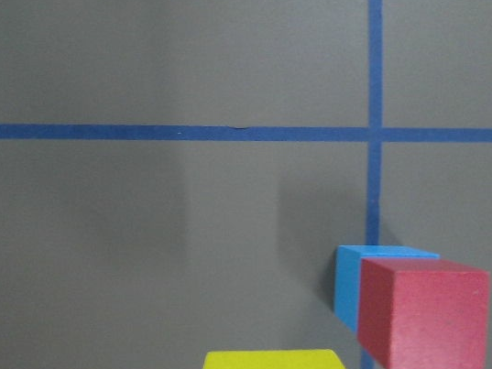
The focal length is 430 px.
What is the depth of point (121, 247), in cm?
29.4
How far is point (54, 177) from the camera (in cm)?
28.8
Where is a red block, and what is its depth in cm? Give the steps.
Position in the image: (423, 306)
Edges: (359, 313), (486, 318)
Apparent span = √((486 - 359)² + (318 - 313)²) = 127 px
Physical span ≈ 6.5 cm
Depth = focal length · physical span / apparent span = 430 · 6.5 / 127 = 22.0 cm
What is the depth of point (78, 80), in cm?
28.6
